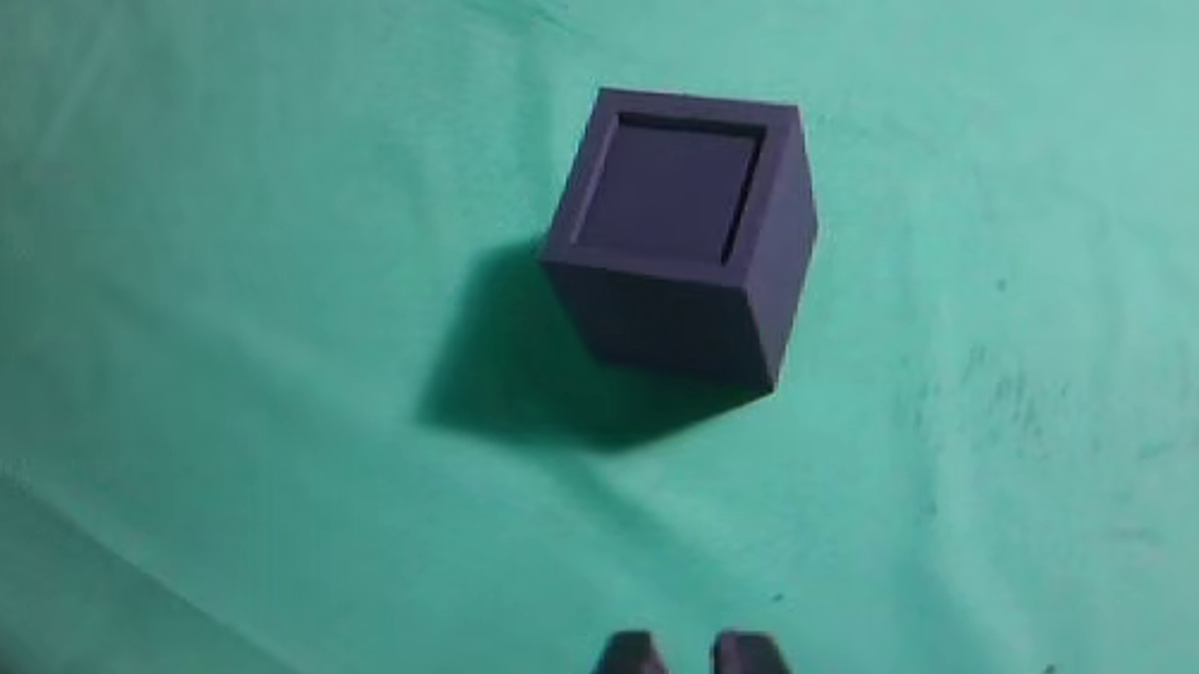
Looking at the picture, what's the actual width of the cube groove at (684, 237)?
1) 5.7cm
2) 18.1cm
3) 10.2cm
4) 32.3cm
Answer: 1
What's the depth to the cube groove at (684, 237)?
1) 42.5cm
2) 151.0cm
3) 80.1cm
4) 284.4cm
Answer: 1
